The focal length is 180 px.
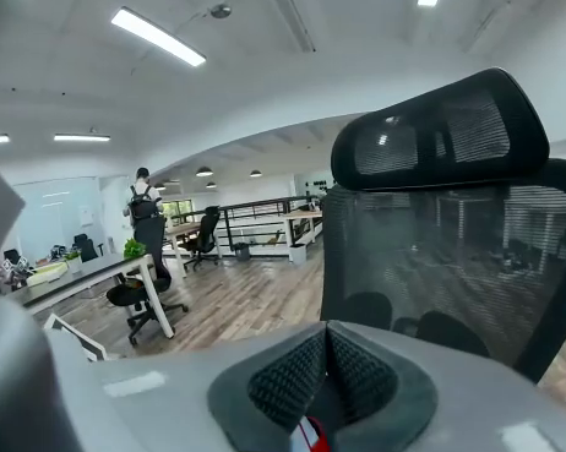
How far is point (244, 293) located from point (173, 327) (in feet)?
2.794

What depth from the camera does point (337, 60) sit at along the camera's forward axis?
7.680 ft

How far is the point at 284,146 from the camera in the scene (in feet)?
20.252

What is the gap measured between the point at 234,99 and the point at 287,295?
3.501 metres

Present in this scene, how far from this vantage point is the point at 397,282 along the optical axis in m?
0.275

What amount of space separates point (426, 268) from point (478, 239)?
3.66 inches

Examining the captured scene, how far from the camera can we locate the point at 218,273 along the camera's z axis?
2994 mm

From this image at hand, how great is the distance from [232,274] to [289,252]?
952 millimetres

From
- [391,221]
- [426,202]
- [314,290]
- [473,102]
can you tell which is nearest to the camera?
[473,102]

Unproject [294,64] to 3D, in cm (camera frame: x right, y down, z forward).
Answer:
(5.7, -276.4, 262.6)

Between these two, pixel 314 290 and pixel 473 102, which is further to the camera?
pixel 314 290

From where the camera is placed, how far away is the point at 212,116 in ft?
11.310

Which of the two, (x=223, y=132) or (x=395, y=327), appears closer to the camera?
(x=395, y=327)

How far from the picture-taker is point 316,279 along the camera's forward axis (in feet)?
7.075

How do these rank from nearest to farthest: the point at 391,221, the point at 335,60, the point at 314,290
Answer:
1. the point at 391,221
2. the point at 314,290
3. the point at 335,60

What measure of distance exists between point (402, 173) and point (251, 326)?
64.52 inches

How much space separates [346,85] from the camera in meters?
2.380

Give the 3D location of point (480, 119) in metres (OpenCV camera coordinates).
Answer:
(0.231, -0.138, 0.127)

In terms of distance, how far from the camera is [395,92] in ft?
6.880

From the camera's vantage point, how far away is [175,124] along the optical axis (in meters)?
3.876

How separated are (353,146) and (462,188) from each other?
0.686ft

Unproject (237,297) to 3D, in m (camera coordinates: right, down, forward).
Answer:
(-0.551, 0.812, 2.106)

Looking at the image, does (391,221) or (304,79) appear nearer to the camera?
(391,221)
